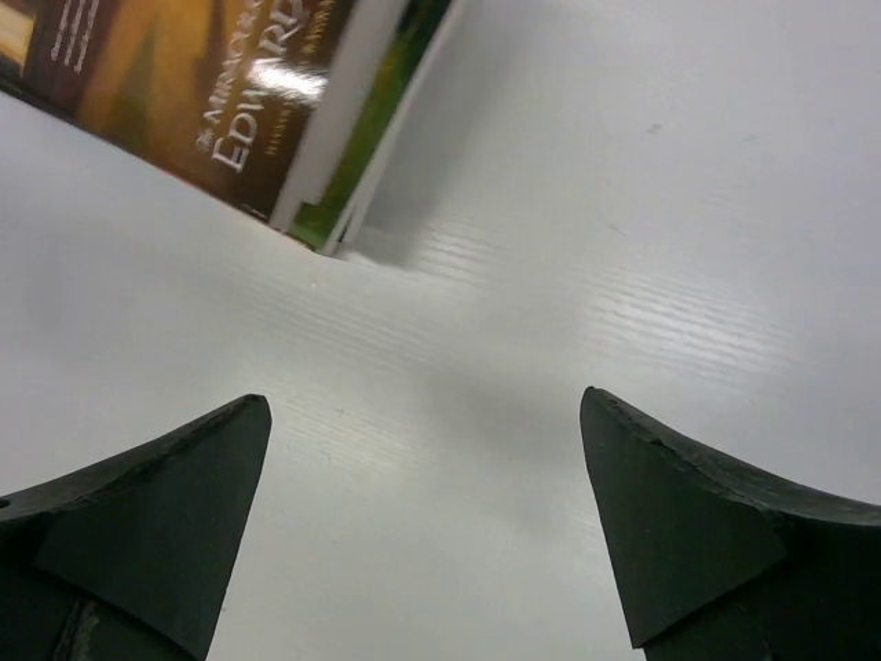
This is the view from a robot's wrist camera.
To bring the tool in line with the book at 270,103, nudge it left.
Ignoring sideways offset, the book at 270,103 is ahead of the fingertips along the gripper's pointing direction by 76 millimetres.
